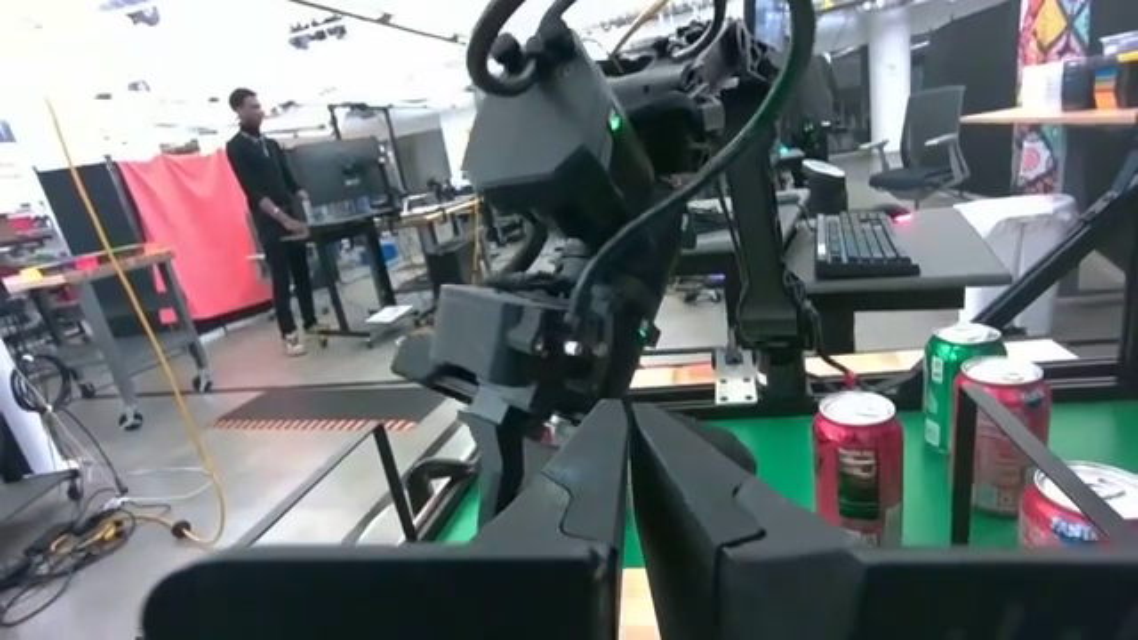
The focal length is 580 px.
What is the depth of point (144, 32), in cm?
459.6
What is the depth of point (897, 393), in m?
0.664
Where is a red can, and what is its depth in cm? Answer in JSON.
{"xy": [859, 438], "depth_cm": 42.9}
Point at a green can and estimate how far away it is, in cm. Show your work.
Position in the image: (966, 340)
Endpoints: (925, 420), (979, 326)
Size in pixels = sqrt((979 - 925)^2 + (420 - 326)^2) = 108 px
Real size: about 10.5 cm
Depth = focal length * real size / size in pixels = 580 * 10.5 / 108 = 56.4 cm
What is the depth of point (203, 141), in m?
5.000
